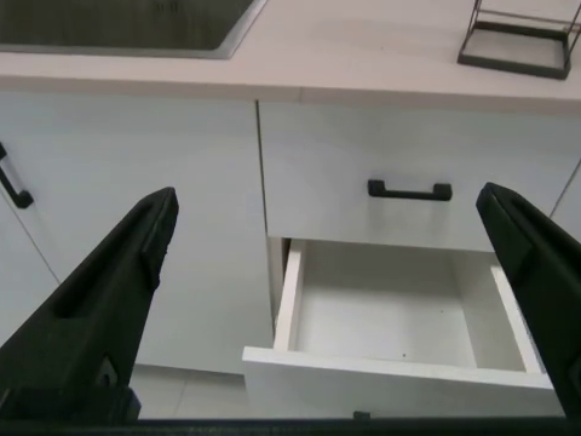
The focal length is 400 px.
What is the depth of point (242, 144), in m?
0.475
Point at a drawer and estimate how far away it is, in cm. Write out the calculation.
Location: (334, 147)
Edges: (263, 170), (564, 185)
Span in the image = √((564 - 263)² + (185 - 170)²) = 301 px
Physical span ≈ 37.1 cm
Depth = focal length · physical span / span in the image = 400 · 37.1 / 301 = 49.3 cm
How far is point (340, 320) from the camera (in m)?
0.675
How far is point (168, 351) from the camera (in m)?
0.818
